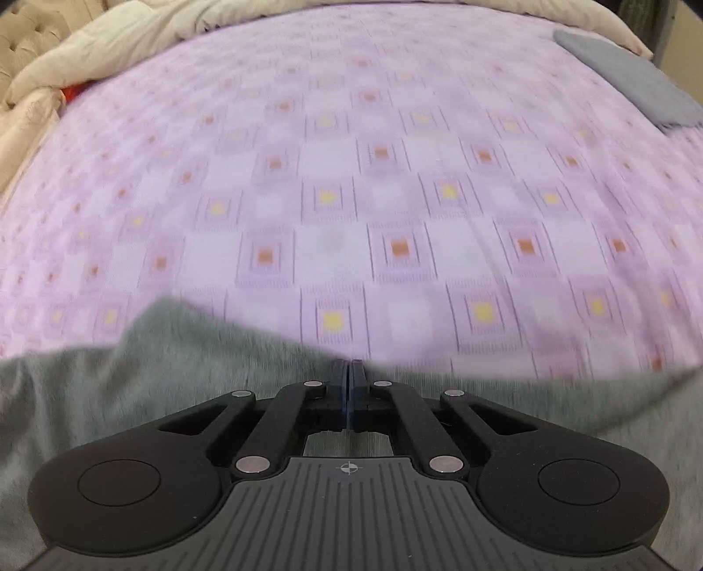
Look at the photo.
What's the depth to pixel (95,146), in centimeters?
31.6
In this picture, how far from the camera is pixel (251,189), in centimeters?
22.4
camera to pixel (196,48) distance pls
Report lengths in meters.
0.456
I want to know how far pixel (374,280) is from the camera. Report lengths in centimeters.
17.9
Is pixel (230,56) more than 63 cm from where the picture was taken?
no
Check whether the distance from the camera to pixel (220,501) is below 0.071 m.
yes
